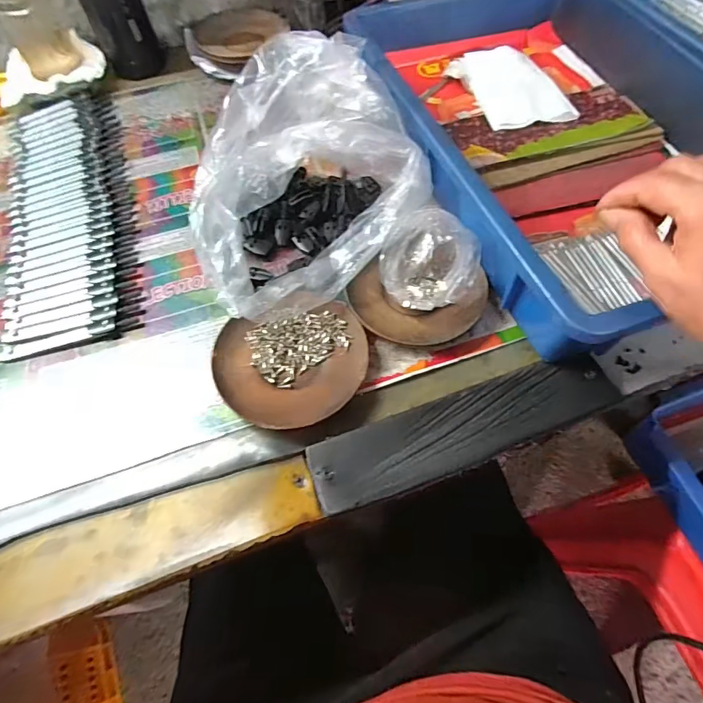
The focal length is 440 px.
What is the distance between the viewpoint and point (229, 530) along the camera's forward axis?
0.965 ft

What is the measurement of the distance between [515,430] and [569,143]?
0.983 feet

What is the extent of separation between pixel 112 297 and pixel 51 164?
0.21 meters

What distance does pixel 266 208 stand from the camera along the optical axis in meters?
0.40

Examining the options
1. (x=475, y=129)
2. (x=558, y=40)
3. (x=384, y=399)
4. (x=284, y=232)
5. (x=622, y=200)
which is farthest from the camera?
(x=558, y=40)

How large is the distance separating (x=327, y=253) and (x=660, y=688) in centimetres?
93.1

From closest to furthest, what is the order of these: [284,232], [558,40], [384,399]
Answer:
[384,399], [284,232], [558,40]

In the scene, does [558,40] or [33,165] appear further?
[558,40]

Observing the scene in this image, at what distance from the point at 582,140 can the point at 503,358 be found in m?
0.25

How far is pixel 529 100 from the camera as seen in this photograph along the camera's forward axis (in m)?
0.45

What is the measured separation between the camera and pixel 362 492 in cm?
29.7

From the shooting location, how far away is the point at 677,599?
0.43 meters

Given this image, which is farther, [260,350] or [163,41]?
[163,41]

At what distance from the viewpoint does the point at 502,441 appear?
1.026ft

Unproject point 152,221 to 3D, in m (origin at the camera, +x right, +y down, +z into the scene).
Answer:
(-0.194, -0.129, 0.425)

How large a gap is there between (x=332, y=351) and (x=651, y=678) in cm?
88.0

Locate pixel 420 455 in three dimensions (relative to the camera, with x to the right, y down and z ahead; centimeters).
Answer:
(4.8, 7.1, 30.8)

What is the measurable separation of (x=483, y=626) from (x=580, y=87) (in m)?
0.56

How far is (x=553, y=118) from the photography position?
0.44 m

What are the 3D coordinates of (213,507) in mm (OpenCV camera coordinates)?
(-92, 104, 300)

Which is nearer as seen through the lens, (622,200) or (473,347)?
(622,200)

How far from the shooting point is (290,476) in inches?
12.16

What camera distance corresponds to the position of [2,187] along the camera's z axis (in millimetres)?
446
